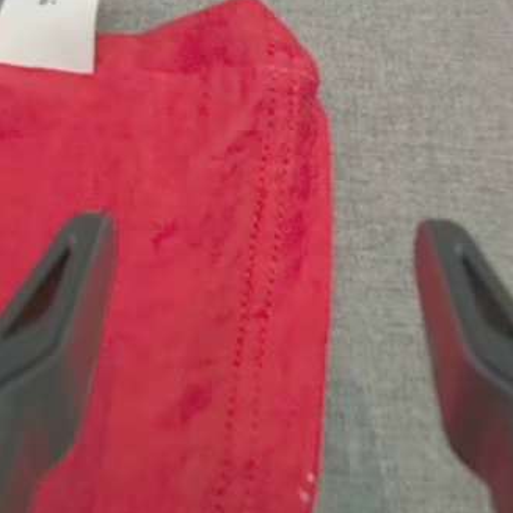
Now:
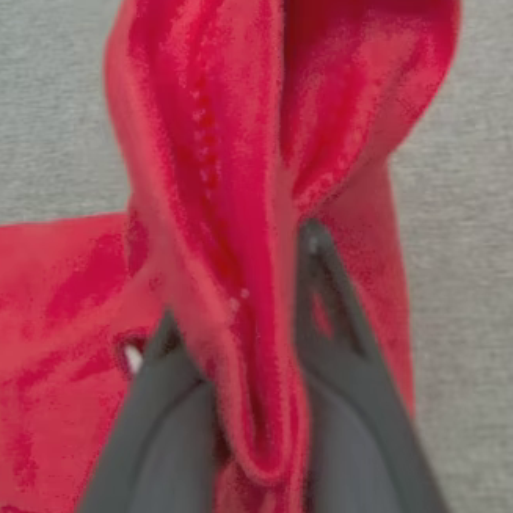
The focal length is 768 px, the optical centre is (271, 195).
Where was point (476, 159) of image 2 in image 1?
[390, 168]
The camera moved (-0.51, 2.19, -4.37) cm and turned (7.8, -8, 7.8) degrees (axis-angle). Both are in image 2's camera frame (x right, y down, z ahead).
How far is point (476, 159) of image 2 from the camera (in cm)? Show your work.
Match in image 1: (390, 168)
Lens distortion: small
With the camera's turn undone = (390, 168) rotated by (-7.8, 8, -7.8) degrees = (506, 249)
Shift in y = 249 − 159 = 90 px
Pixels from centre = 249 − 195 = 54 px
Depth = (focal length × move down − pixels from centre × move ahead) ÷ shift = (768 × 2.19 − 54 × (-4.37)) ÷ 90 = (1681.92 − (-235.98)) ÷ 90 = 1917.9 ÷ 90 = 21.3 cm
